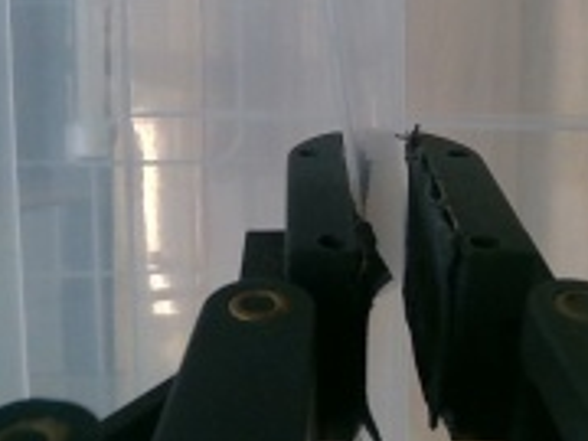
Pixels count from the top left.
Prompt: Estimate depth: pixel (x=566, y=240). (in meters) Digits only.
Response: 0.286

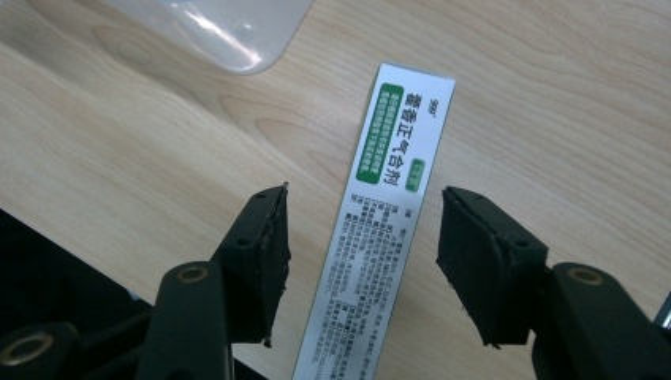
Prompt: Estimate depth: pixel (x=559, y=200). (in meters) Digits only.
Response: 0.208

